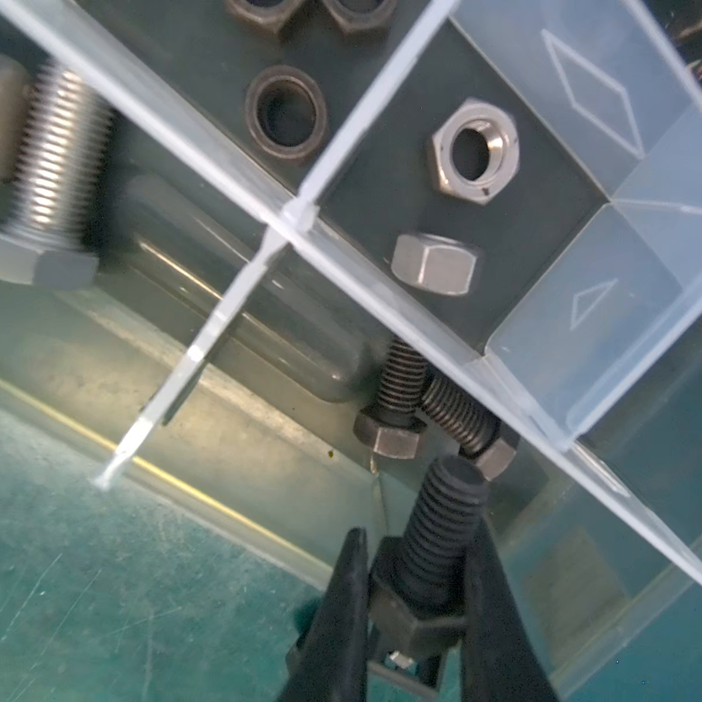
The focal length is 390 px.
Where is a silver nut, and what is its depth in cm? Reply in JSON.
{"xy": [481, 118], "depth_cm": 10.7}
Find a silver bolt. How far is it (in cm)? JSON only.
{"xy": [33, 252], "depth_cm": 9.2}
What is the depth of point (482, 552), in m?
0.081
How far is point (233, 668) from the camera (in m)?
0.169
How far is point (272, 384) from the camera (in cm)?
13.2
